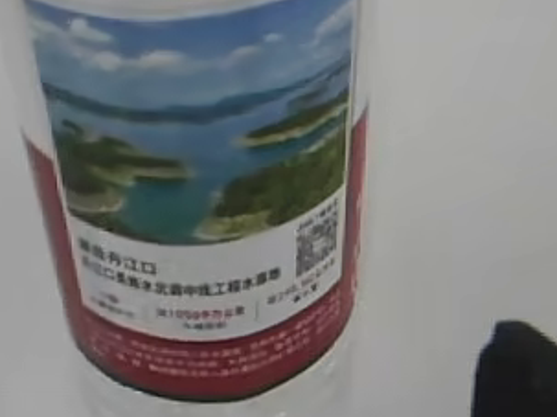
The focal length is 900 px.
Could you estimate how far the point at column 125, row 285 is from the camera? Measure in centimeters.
14.0 cm
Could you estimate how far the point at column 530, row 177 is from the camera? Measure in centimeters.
25.2 cm
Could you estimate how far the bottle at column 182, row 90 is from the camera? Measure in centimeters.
11.2 cm
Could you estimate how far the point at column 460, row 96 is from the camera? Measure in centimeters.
28.1 cm
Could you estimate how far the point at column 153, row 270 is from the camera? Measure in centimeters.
13.5 cm
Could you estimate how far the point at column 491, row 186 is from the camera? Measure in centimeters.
24.9 cm
